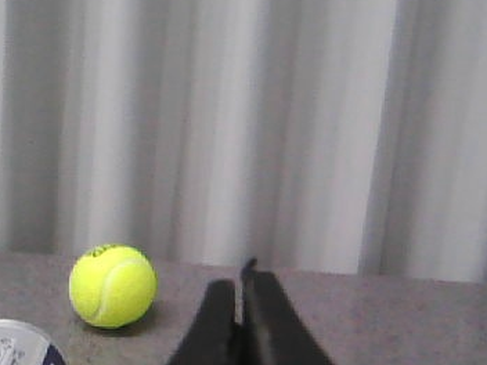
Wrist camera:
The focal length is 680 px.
the tennis ball @ (114, 284) width (real) = 69 millimeters
the tennis ball @ (114, 284) distance from lens = 529 millimeters
